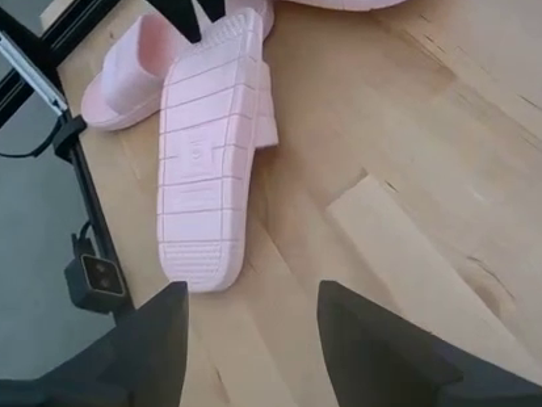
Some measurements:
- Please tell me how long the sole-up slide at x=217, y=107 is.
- 23.7 cm.
